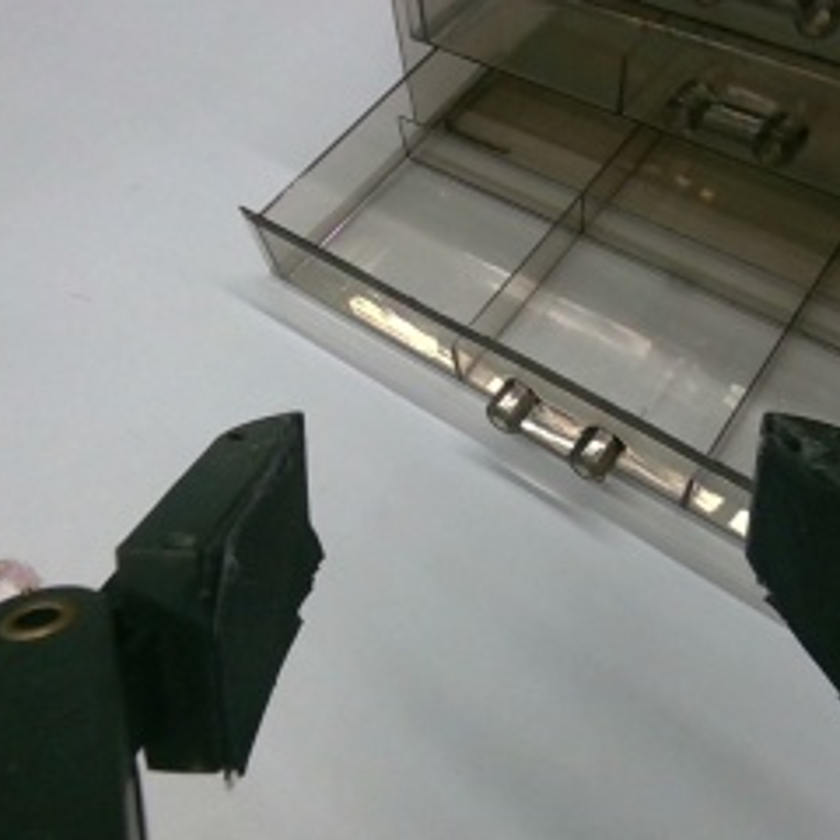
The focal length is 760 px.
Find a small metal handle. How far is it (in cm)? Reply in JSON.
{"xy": [740, 113], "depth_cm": 19.1}
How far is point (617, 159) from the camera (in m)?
0.260
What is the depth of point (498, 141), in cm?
27.2
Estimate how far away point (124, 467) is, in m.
0.217
